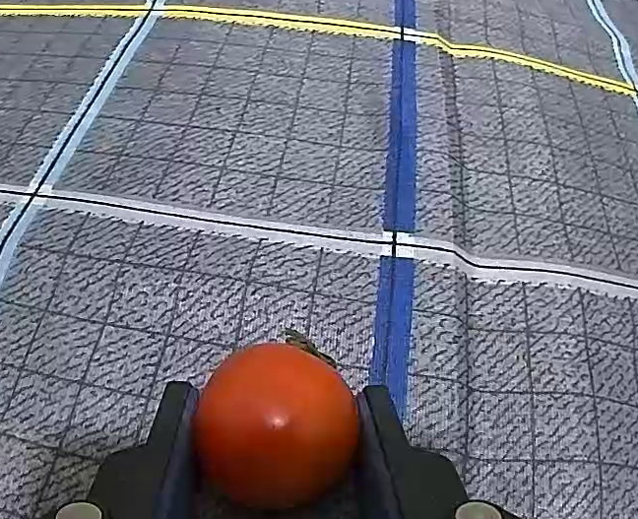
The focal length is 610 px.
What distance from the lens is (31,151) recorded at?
17.4 cm

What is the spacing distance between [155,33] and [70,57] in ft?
0.11

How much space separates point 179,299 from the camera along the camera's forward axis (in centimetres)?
14.5

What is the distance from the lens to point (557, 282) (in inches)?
6.12

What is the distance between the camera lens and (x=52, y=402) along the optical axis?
0.409ft

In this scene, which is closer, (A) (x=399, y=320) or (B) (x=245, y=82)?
(A) (x=399, y=320)

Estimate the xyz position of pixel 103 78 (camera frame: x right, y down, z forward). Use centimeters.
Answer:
(-7.6, -6.5, 19.9)

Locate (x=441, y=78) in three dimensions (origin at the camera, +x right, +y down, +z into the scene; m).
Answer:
(0.045, -0.065, 0.210)

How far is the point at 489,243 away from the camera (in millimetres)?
163

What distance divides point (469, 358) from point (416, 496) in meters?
0.06

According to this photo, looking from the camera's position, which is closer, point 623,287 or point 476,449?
point 476,449

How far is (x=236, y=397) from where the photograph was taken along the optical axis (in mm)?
103

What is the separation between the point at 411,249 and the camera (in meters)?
0.16

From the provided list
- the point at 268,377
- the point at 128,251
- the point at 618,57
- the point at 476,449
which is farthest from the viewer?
the point at 618,57

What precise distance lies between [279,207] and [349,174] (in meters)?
0.02

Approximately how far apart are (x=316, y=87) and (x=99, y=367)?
0.395 ft

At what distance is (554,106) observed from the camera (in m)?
0.21

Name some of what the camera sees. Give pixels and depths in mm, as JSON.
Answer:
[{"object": "checked tablecloth", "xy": [280, 73], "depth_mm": 205}, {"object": "red tomato", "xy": [277, 434], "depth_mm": 99}]
